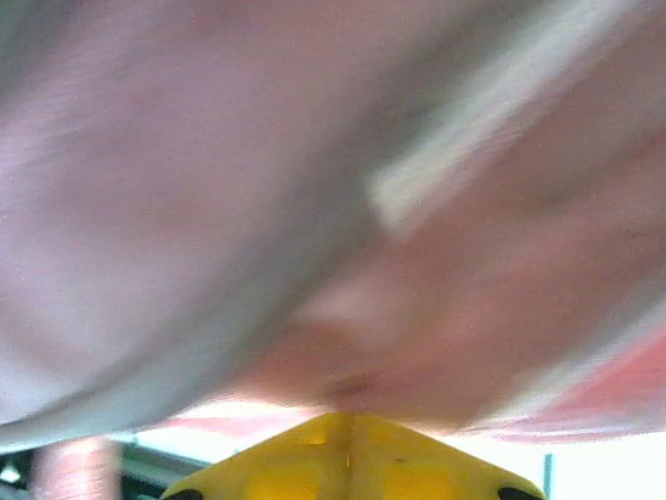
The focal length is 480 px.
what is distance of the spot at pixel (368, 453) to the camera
Close to 7.2 cm.

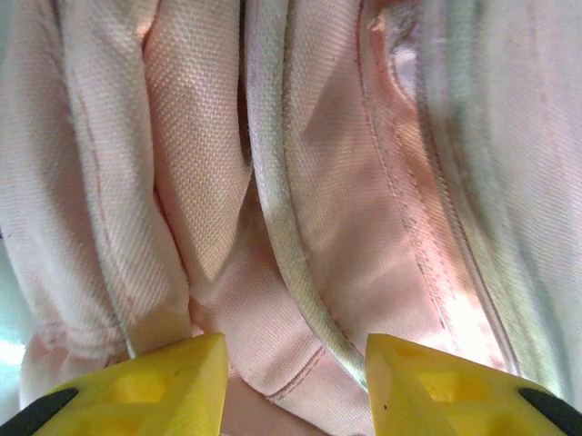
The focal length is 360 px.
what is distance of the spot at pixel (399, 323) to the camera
Close to 11.2 cm.

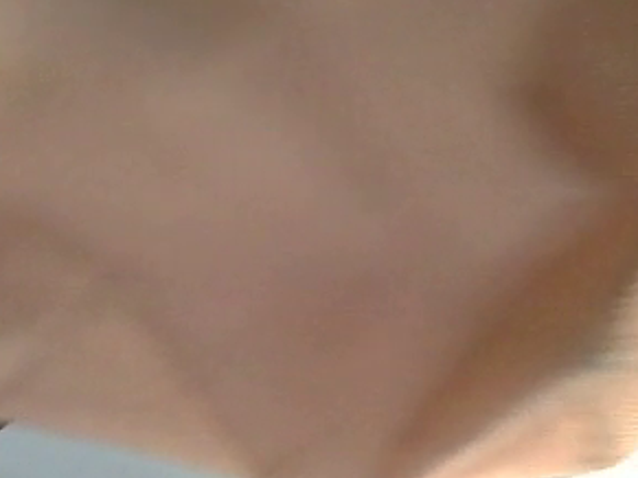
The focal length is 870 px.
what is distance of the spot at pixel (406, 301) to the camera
Close to 15.4 cm.

